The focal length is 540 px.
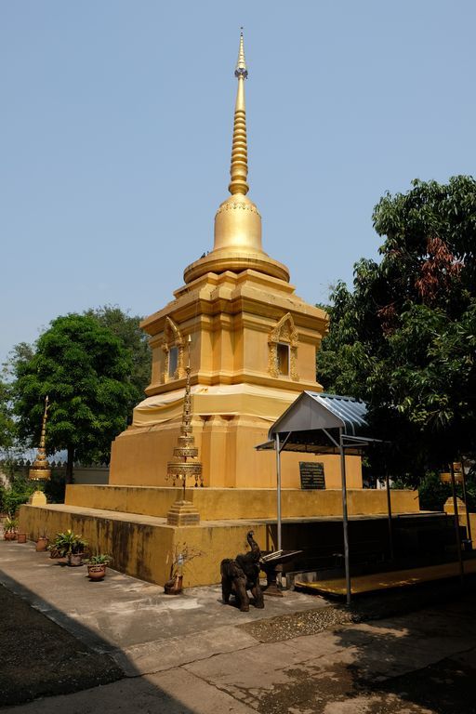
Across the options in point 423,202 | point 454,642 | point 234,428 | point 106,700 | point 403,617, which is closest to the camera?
point 106,700

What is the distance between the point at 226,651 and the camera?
6.60 meters

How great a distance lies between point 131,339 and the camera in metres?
40.9

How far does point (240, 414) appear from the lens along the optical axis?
1429 cm

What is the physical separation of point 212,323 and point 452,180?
8.37 metres

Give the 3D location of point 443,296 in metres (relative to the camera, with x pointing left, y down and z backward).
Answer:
(-3.37, -1.00, -8.80)

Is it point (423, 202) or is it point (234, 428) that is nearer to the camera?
point (423, 202)

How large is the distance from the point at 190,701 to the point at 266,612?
345 centimetres

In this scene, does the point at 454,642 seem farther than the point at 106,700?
Yes

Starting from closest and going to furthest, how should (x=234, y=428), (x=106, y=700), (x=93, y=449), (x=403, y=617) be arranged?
(x=106, y=700) < (x=403, y=617) < (x=234, y=428) < (x=93, y=449)

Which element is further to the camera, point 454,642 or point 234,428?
point 234,428

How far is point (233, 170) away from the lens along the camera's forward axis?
1944 cm

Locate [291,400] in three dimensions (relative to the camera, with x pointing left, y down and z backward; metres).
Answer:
(-1.56, 1.26, -15.69)

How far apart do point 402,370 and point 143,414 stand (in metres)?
10.8

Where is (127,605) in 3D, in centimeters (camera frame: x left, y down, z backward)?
(176, 397, -860)

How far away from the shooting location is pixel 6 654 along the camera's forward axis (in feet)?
20.7

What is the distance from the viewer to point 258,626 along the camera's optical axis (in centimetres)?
760

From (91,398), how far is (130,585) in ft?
63.8

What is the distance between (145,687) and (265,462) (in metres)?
8.55

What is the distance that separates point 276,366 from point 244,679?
35.8 ft

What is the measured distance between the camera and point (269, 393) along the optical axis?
15.4m

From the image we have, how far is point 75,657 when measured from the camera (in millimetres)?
6184

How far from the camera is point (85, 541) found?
13047 mm
